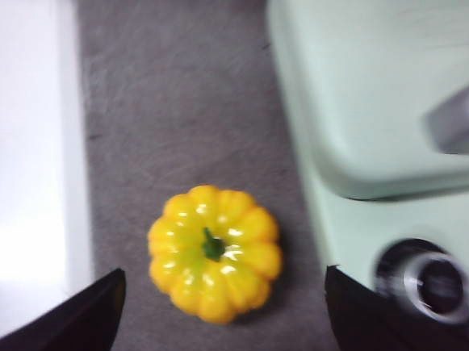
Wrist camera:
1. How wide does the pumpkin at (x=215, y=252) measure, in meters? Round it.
0.08 meters
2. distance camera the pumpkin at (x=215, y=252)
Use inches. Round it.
8 inches
